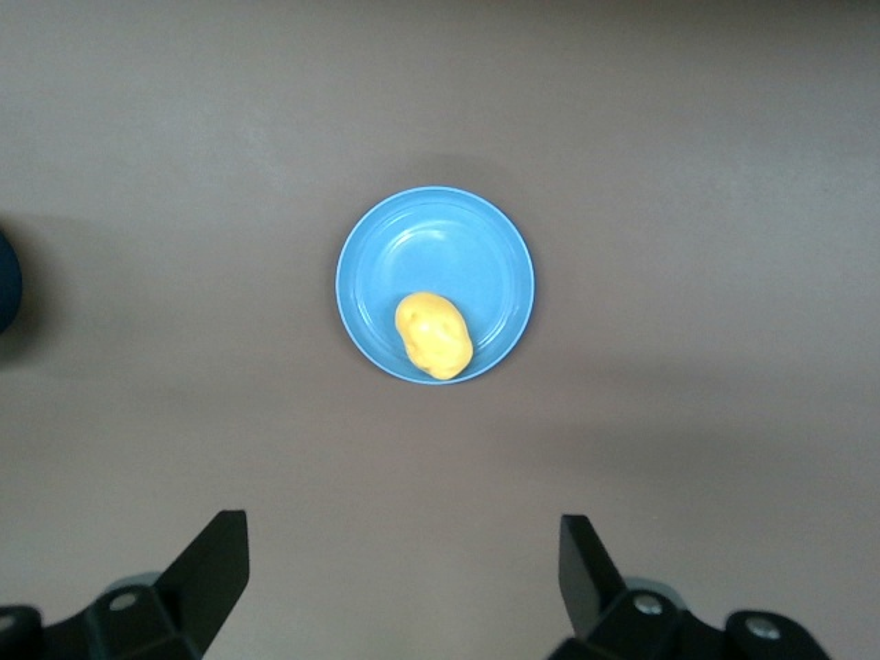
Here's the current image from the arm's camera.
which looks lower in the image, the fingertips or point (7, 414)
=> the fingertips
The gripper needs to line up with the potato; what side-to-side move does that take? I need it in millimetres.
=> right: 5 millimetres
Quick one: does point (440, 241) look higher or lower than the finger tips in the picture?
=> higher
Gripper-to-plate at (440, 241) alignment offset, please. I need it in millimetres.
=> right: 12 millimetres, up: 108 millimetres
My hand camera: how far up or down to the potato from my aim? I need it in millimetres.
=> up: 15 millimetres
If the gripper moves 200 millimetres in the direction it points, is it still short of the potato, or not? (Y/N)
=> Y
